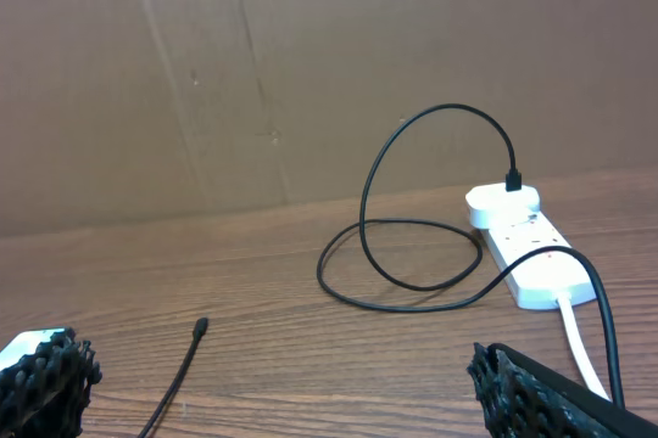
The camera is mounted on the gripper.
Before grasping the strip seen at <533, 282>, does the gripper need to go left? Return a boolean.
false

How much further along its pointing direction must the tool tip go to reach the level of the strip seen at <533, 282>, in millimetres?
Approx. 210 millimetres.

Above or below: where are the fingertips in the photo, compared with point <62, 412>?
Above.

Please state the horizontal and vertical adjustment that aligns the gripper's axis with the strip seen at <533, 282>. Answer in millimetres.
Right by 205 millimetres; down by 118 millimetres.

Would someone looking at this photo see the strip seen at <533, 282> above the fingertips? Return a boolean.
True.

